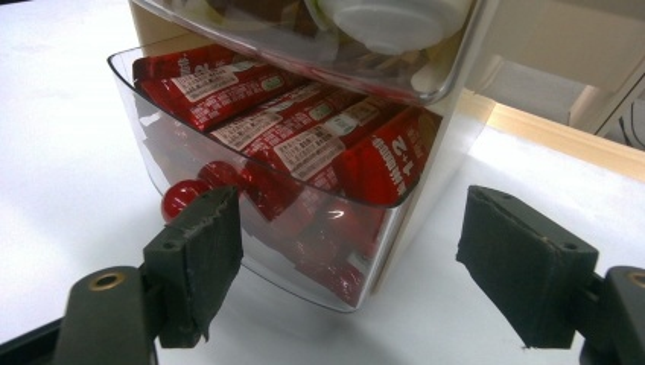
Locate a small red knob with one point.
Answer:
[181,199]

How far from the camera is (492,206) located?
0.273 ft

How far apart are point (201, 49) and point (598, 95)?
1.753 m

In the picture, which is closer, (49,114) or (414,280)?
(414,280)

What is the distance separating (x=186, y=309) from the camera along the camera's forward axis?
0.066m

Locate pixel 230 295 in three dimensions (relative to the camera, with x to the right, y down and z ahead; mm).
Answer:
(-41, 50, 146)

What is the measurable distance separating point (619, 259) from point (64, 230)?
29.4cm

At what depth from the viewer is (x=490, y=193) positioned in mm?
88

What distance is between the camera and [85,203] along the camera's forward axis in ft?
0.578

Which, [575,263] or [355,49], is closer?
[575,263]

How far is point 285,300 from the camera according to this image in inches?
5.79

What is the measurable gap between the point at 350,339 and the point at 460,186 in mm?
126

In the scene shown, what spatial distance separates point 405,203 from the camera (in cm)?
9.1

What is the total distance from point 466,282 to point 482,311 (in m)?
0.015

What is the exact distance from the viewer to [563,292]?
0.217 feet

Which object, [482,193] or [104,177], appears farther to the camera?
[104,177]

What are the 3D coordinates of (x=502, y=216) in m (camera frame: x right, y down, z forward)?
(0.044, 0.008, 0.079)

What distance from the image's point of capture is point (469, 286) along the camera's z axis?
0.527 ft
